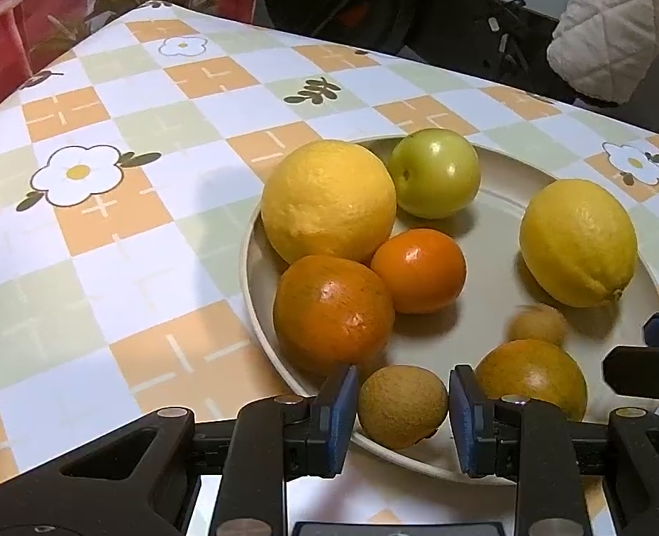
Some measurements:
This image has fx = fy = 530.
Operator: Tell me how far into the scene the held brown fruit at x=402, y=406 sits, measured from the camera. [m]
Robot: The held brown fruit at x=402, y=406 sits about 0.152 m away.
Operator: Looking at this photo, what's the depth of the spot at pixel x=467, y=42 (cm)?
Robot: 101.7 cm or so.
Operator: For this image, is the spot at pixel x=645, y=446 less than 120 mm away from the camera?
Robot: yes
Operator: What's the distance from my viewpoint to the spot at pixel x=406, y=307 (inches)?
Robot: Roughly 8.0 in from the viewpoint.
